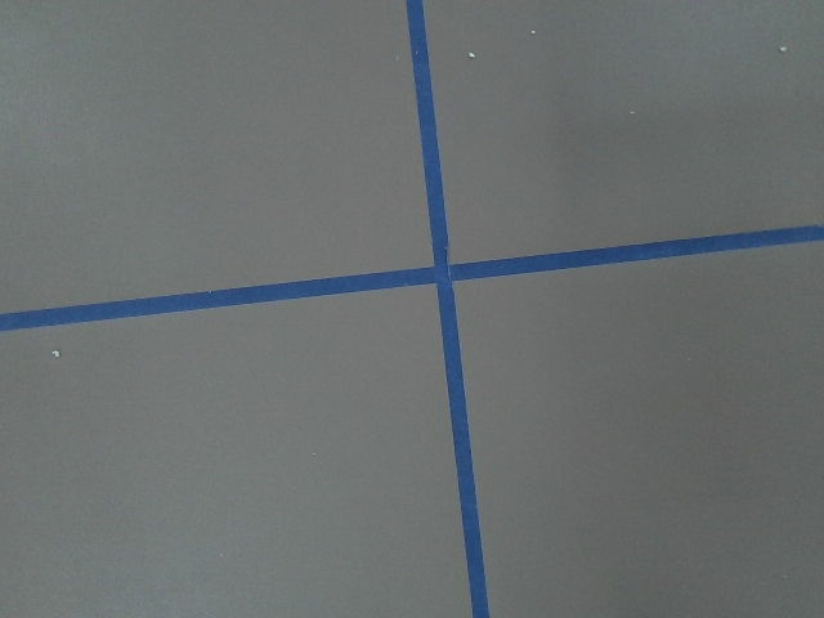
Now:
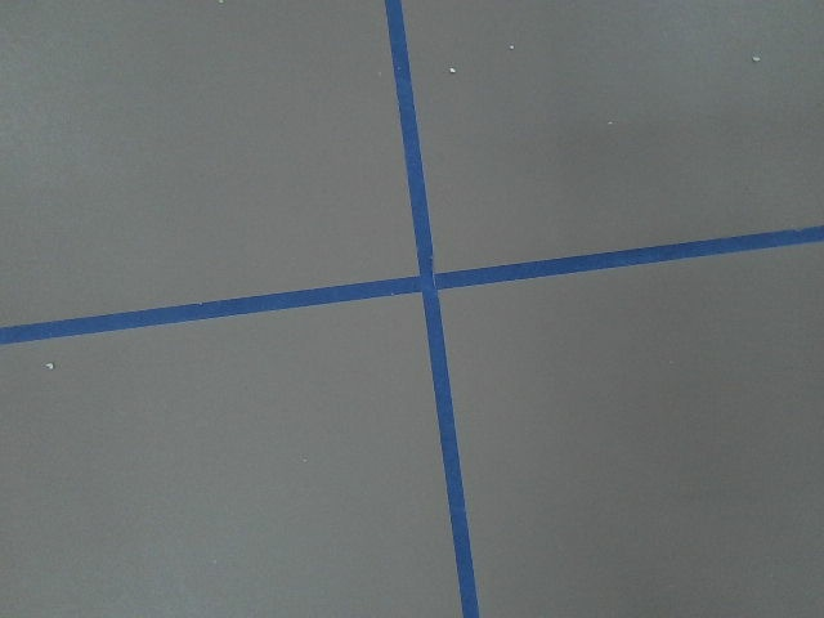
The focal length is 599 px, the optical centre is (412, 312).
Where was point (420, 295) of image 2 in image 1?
[434, 286]
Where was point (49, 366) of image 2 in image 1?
[55, 353]
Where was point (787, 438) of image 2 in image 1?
[805, 438]
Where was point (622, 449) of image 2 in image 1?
[638, 447]
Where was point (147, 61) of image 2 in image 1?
[158, 41]
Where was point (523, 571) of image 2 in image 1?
[534, 568]
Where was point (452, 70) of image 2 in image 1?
[471, 55]
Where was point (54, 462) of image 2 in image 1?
[59, 451]
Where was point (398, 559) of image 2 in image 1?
[408, 554]
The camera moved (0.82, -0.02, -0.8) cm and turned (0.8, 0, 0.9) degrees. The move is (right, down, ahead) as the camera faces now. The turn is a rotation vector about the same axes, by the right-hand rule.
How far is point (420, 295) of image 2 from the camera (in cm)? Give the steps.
Match in image 1: (434, 286)
Lens distortion: small
Corrected for the turn = (434, 286) rotated by (-0.8, 0, -0.9) degrees = (434, 294)
Parallax in x = 434 − 420 = 14 px
Pixels from centre = 434 − 412 = 22 px
Depth = (focal length × move right − pixels from centre × move ahead) ÷ parallax = (599 × 0.82 − 22 × (-0.8)) ÷ 14 = (491.18 − (-17.6)) ÷ 14 = 508.78 ÷ 14 = 36.3 cm
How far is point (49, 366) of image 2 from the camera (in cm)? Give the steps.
Match in image 1: (55, 353)
Lens distortion: small
Corrected for the turn = (55, 353) rotated by (-0.8, 0, -0.9) degrees = (55, 367)
Parallax in x = 55 − 49 = 6 px, too small to triangulate
Depth ≈ 35.7 cm
